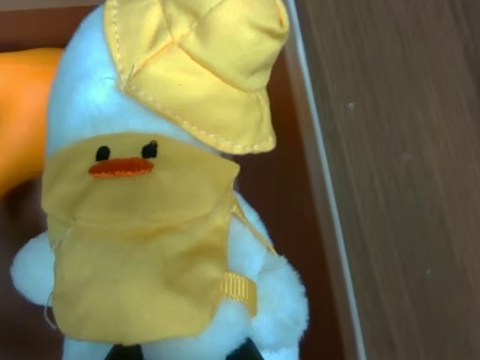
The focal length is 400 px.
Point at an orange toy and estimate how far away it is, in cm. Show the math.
Position in the image: (9, 79)
Edges: (13, 53), (18, 184)
Size in pixels = √((18 − 13)² + (184 − 53)²) = 131 px
Real size ≈ 6.0 cm
Distance from the camera = focal length × real size / size in pixels = 400 × 6.0 / 131 = 18.3 cm
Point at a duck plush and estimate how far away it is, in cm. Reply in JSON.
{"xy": [154, 267], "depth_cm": 7.3}
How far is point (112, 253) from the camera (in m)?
0.074
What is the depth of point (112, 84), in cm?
8.8
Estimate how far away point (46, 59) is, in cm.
18.1
